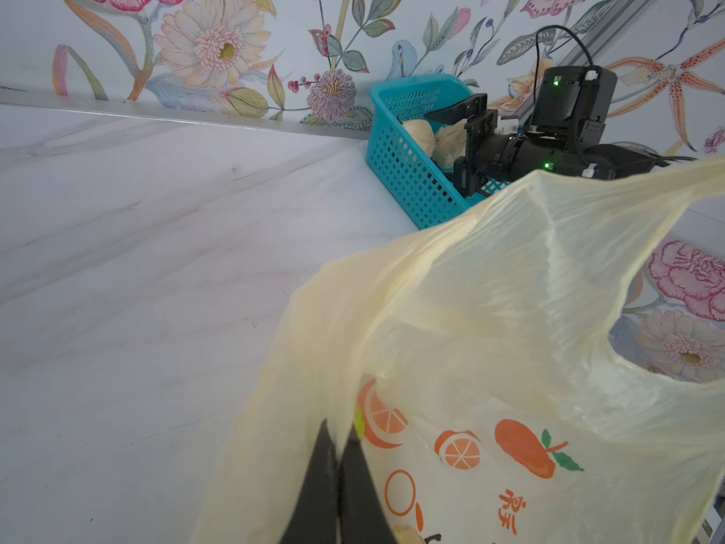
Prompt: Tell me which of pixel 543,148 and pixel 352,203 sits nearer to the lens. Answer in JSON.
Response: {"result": "pixel 543,148"}

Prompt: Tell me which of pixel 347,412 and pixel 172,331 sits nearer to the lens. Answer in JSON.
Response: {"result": "pixel 347,412"}

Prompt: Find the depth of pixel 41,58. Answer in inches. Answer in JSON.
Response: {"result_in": 12.0}

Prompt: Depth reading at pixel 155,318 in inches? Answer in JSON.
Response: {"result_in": 10.6}

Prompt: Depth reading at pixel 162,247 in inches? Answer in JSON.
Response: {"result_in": 11.8}

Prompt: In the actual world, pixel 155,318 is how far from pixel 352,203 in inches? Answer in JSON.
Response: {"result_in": 11.3}

